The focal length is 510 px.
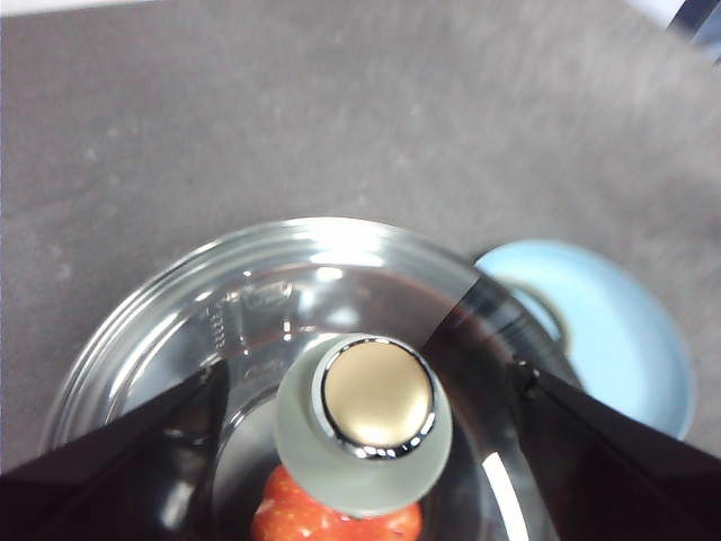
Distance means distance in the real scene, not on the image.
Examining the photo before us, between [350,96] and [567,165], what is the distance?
0.252 m

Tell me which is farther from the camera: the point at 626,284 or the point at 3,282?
the point at 626,284

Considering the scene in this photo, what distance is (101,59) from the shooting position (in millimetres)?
525

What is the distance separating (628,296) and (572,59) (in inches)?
15.48

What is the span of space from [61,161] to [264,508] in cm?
36.7

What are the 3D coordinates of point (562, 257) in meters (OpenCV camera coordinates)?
(0.179, -0.013, 0.473)

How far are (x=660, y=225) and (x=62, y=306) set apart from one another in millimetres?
563

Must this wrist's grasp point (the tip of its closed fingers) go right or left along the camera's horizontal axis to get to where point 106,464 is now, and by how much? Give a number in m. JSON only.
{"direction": "left", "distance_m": 0.041}

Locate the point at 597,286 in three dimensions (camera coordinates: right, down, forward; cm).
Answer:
(20.8, 1.4, 46.9)

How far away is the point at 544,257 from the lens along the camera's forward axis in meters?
0.472

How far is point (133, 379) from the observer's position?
239mm

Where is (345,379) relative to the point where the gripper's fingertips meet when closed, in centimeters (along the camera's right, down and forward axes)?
(-0.8, 1.1, 4.6)

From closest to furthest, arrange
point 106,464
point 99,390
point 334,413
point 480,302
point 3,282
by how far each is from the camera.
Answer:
point 106,464, point 334,413, point 99,390, point 480,302, point 3,282

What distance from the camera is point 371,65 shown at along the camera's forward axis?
1.988ft

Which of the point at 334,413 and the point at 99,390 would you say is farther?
the point at 99,390

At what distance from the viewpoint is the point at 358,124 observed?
54.6cm

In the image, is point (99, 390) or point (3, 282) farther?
point (3, 282)

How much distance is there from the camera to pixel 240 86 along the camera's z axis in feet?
1.781

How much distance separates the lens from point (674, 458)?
0.265ft

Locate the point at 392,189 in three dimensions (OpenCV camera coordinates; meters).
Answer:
(0.023, -0.080, 0.502)

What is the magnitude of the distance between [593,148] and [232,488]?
524mm

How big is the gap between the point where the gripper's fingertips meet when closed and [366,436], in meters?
0.046

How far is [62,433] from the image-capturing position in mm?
209

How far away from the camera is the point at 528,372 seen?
0.117 meters

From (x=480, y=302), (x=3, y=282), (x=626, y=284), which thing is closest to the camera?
(x=480, y=302)

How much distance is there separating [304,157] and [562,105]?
34.1cm

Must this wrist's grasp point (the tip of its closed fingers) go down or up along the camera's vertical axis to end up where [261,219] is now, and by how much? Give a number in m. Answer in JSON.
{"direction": "up", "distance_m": 0.073}
